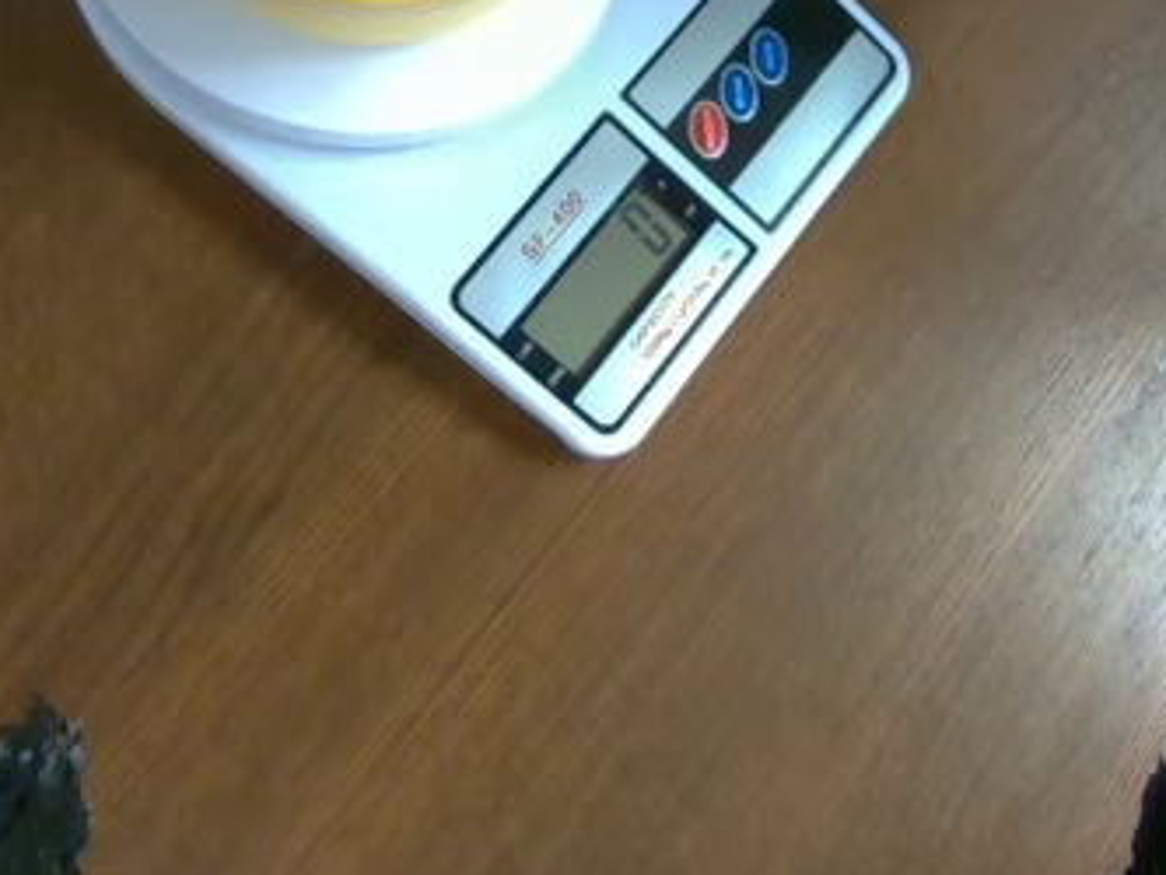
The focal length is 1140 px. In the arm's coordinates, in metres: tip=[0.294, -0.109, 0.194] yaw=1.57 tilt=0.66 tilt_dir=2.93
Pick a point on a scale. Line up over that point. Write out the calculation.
Scale: pixel (568, 166)
Going straight down, the gripper lands at: (495, 669)
Gap right in the image: about 0.015 m
Gap up in the image: about 0.130 m
Image right, in the arm's axes = (cos(yaw), sin(yaw)) = (cos(1.57), sin(1.57)) = (0.001, 1.000)
Image up, in the arm's axes = (-sin(yaw), cos(yaw)) = (-1.000, 0.001)
Move = gap right * image right + gap up * image up = 0.015 * (0.001, 1.000) + 0.130 * (-1.000, 0.001) = (-0.130, 0.015) m
Target = tip + move = (0.294, -0.109) + (-0.130, 0.015) = (0.164, -0.094) m
Length of the move = sqrt((-0.130)^2 + 0.015^2) = 0.131 m
Lined up before the move (within 0.02 m)? 0.131 >= 0.02, so no
